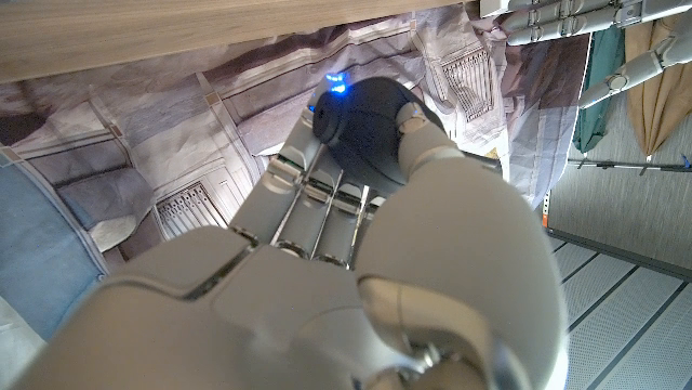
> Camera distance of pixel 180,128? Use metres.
0.478 metres.
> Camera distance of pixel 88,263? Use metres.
0.513 metres.
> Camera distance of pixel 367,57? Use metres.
0.643 metres.
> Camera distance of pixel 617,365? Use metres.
1.156 metres.
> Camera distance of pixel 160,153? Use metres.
0.472 metres.
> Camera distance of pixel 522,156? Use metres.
0.962 metres.
